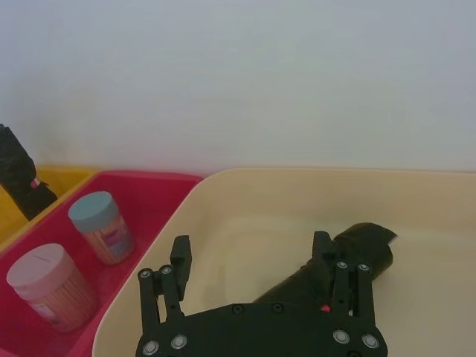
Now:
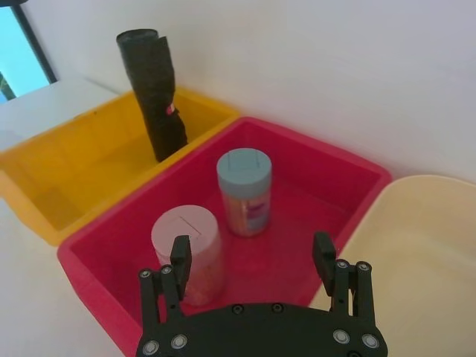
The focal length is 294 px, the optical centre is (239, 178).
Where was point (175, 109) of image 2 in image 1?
[42, 182]
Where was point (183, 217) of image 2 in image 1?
[36, 255]
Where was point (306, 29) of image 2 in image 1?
[115, 98]
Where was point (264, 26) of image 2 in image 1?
[89, 102]
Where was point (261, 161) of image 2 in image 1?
[104, 198]
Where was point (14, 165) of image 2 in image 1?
out of view
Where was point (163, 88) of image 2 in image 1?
[20, 167]
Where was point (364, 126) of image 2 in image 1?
[182, 152]
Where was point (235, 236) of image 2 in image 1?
[107, 267]
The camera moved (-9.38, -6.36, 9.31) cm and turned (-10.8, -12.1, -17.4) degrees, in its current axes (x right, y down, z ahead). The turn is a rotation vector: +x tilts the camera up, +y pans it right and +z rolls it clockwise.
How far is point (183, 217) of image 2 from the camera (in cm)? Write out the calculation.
In image 1: (36, 255)
Lens distortion: small
Corrected for the turn = (36, 255) rotated by (10.8, 12.1, 17.4) degrees = (114, 146)
Parallax in y = 146 - 217 = -71 px
Pixels from centre = 146 - 178 = -32 px
Depth = (focal length * move down - pixels from centre * move ahead) / parallax = (294 * (-6.36) - (-32) * 9.31) / (-71) = (-1869.84 - (-297.92)) / (-71) = -1571.92 / (-71) = 22.1 cm
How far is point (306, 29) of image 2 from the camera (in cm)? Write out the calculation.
In image 1: (115, 98)
Lens distortion: small
Corrected for the turn = (115, 98) rotated by (10.8, 12.1, 17.4) degrees = (213, 16)
Parallax in x = 213 - 306 = -93 px
Pixels from centre = 213 - 239 = -26 px
Depth = (focal length * move right - pixels from centre * move ahead) / parallax = (294 * (-9.38) - (-26) * 9.31) / (-93) = (-2757.72 - (-242.06)) / (-93) = -2515.66 / (-93) = 27.1 cm
